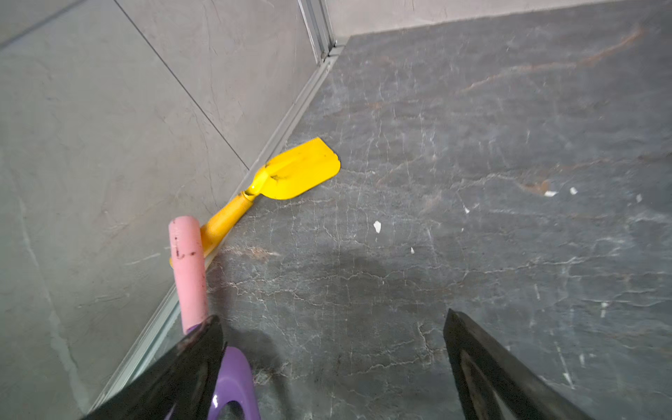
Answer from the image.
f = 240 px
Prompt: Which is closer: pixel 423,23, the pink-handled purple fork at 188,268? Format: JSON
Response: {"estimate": "pink-handled purple fork at 188,268"}

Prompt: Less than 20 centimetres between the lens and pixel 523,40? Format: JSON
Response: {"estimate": false}

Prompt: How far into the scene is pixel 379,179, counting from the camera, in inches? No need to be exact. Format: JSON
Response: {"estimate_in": 9}

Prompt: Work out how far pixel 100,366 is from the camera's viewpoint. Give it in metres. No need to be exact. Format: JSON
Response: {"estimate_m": 0.23}

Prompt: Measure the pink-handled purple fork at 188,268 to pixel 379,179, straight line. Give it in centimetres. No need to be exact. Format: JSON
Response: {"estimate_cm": 18}

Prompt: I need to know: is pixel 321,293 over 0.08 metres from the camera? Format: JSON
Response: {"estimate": true}

